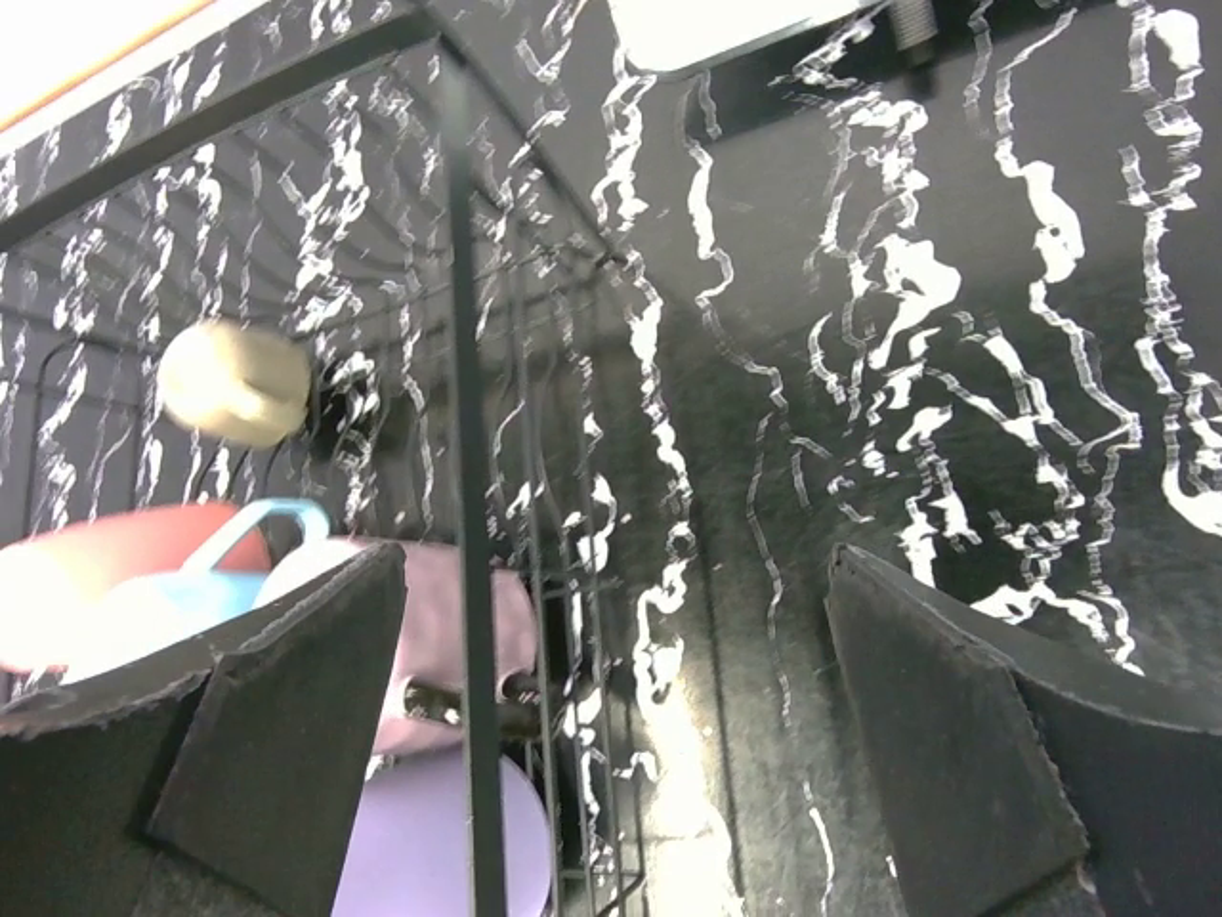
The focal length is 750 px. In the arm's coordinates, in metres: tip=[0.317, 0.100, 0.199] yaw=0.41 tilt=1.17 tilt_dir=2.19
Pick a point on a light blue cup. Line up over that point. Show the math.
Light blue cup: at (149, 612)
Where the gripper would land: (811, 610)
Error right in the picture ≈ -0.227 m
Error up in the picture ≈ 0.000 m
Picture right, in the arm's axes = (cos(yaw), sin(yaw)) = (cos(0.41), sin(0.41)) = (0.917, 0.399)
Picture up, in the arm's axes = (-sin(yaw), cos(yaw)) = (-0.399, 0.917)
Move = error right × picture right + error up × picture up = -0.227 × (0.917, 0.399) + 0.000 × (-0.399, 0.917) = (-0.208, -0.091) m
New position = tip + move = (0.317, 0.100) + (-0.208, -0.091) = (0.109, 0.009) m
Length of the move = √((-0.208)² + (-0.091)²) = 0.227 m
Lined up already (within 0.02 m)? 0.227 ≥ 0.02, so no
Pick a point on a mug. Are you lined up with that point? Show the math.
Mug: at (430, 639)
Where the gripper would land: (811, 610)
Error right in the picture ≈ -0.120 m
Error up in the picture ≈ -0.011 m
Picture right, in the arm's axes = (cos(yaw), sin(yaw)) = (cos(0.41), sin(0.41)) = (0.917, 0.399)
Picture up, in the arm's axes = (-sin(yaw), cos(yaw)) = (-0.399, 0.917)
Move = error right × picture right + error up × picture up = -0.120 × (0.917, 0.399) + (-0.011) × (-0.399, 0.917) = (-0.106, -0.058) m
New position = tip + move = (0.317, 0.100) + (-0.106, -0.058) = (0.211, 0.042) m
Length of the move = √((-0.106)² + (-0.058)²) = 0.121 m
Lined up (within 0.02 m)? 0.121 ≥ 0.02, so no
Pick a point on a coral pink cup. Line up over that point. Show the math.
Coral pink cup: at (58, 574)
Where the gripper would land: (811, 610)
Error right in the picture ≈ -0.288 m
Error up in the picture ≈ 0.018 m
Picture right, in the arm's axes = (cos(yaw), sin(yaw)) = (cos(0.41), sin(0.41)) = (0.917, 0.399)
Picture up, in the arm's axes = (-sin(yaw), cos(yaw)) = (-0.399, 0.917)
Move = error right × picture right + error up × picture up = -0.288 × (0.917, 0.399) + 0.018 × (-0.399, 0.917) = (-0.271, -0.098) m
New position = tip + move = (0.317, 0.100) + (-0.271, -0.098) = (0.046, 0.002) m
Length of the move = √((-0.271)² + (-0.098)²) = 0.288 m
Lined up already (within 0.02 m)? 0.288 ≥ 0.02, so no
